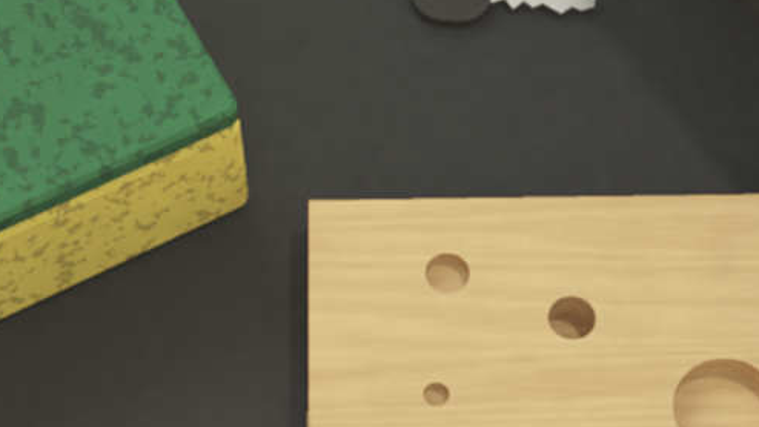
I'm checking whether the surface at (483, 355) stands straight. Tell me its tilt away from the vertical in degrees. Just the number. 90
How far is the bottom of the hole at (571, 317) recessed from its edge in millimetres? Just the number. 9
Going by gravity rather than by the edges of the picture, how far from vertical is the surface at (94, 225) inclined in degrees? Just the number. 0
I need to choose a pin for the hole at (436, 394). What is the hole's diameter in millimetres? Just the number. 5
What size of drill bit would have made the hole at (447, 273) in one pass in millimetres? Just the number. 9
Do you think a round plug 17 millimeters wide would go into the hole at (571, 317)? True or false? false
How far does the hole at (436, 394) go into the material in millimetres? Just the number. 3
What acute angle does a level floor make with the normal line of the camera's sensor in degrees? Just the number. 61
